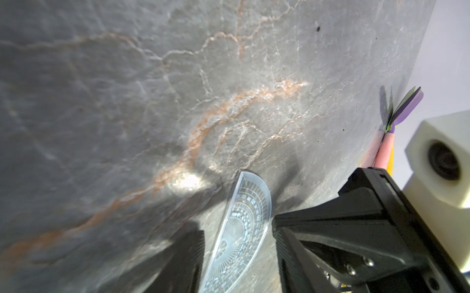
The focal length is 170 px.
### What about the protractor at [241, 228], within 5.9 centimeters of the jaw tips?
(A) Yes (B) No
A

